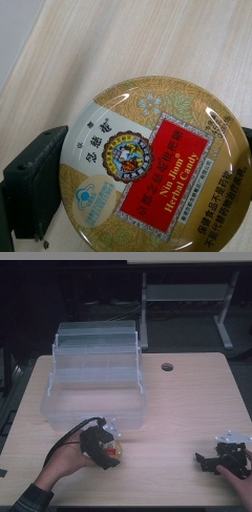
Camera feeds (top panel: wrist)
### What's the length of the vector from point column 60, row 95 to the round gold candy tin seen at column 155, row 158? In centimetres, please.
9.4

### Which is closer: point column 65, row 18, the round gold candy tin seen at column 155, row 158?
round gold candy tin seen at column 155, row 158

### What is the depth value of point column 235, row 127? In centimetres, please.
7.8

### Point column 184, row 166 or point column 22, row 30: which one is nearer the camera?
point column 184, row 166

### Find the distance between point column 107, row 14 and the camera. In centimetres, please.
15.8

